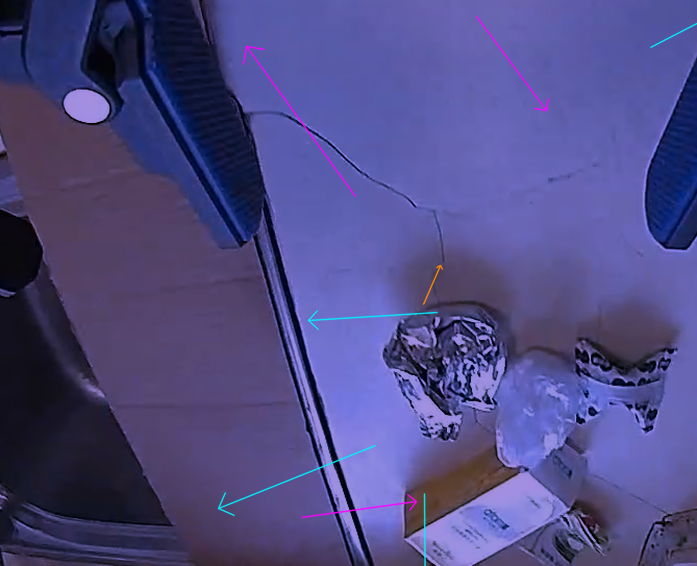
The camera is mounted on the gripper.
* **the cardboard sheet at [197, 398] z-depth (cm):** 44
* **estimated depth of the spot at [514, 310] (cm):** 37
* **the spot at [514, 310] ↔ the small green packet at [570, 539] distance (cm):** 21
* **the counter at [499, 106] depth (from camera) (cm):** 31
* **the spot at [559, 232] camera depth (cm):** 34
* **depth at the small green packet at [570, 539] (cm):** 45
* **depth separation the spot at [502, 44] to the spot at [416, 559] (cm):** 20
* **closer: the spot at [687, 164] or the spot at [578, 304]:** spot at [687, 164]
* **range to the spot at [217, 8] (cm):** 32
